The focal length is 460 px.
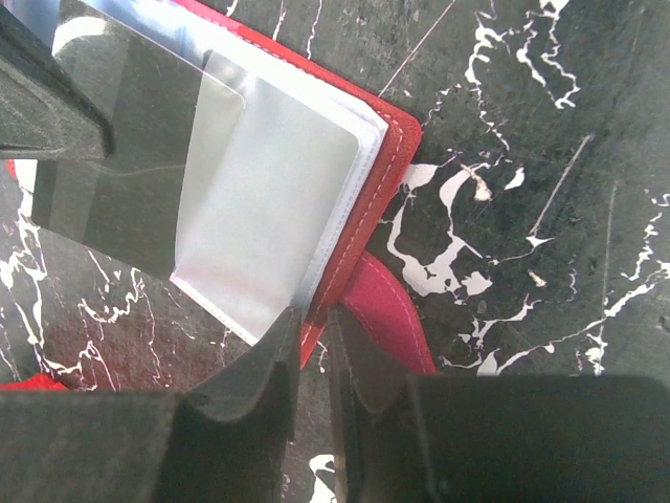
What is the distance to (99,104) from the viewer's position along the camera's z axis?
0.14 metres

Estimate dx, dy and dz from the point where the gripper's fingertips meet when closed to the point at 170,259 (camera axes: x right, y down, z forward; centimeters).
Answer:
(-5.5, -1.8, 1.8)

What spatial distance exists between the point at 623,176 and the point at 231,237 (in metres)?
0.11

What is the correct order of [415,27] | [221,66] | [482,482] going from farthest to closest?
[221,66] > [415,27] > [482,482]

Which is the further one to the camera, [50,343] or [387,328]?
[50,343]

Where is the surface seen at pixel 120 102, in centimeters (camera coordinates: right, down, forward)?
(-6.6, -4.6, 13.7)

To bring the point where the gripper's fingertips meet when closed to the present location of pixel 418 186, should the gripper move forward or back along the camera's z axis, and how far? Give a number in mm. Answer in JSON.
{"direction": "back", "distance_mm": 28}

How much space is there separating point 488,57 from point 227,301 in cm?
11.4

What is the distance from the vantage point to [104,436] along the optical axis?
31mm

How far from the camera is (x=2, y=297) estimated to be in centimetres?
27.5

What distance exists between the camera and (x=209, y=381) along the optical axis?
0.09 m

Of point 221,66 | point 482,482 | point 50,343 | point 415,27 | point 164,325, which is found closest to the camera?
point 482,482

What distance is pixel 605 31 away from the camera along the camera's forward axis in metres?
0.09

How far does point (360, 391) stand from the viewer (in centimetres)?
7.8

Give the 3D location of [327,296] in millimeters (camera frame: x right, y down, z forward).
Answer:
(-3, 14, 144)

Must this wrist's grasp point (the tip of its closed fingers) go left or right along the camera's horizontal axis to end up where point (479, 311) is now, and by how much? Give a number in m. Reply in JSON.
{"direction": "right", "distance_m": 0.047}

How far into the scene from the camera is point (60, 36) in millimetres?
136

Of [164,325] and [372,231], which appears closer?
[372,231]

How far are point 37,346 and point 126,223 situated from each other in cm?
18.1

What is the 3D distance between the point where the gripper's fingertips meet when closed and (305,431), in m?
0.07

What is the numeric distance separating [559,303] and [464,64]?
63mm

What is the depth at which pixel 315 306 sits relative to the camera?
147 millimetres

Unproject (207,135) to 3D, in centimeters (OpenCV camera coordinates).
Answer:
(-3.9, -3.5, 13.6)

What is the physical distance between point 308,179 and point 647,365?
98 mm

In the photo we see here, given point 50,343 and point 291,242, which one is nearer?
point 291,242

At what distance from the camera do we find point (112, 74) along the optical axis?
134mm

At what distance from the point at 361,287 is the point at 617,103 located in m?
0.08
